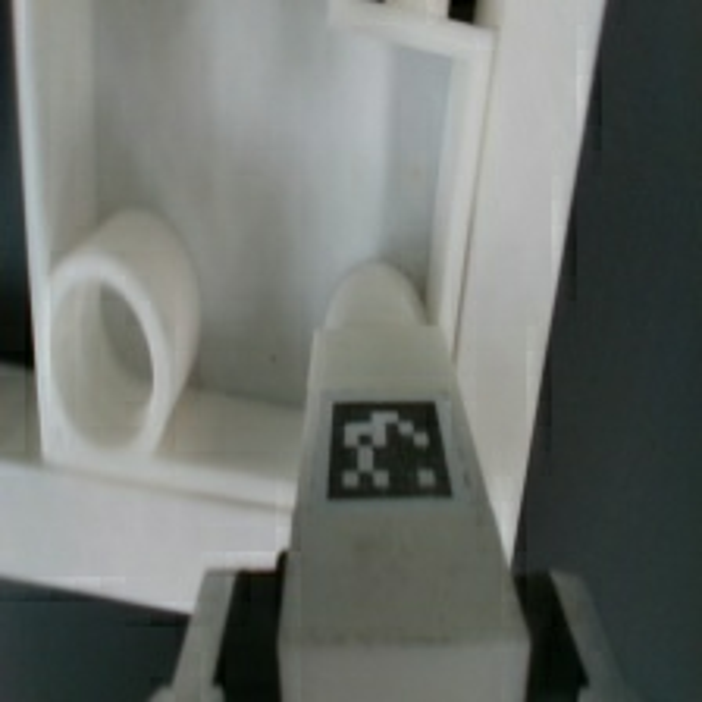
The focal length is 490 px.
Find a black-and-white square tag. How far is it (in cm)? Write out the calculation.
Location: (377, 449)
Edge pixels: (330, 449), (443, 449)
Apparent size = 443 − 330 = 113 px
Actual size ≈ 1.9 cm
Depth = focal length × actual size ÷ apparent size = 490 × 1.9 ÷ 113 = 8.2 cm
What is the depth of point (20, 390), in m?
0.148
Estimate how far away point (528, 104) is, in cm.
10.9
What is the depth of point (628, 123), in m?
0.137
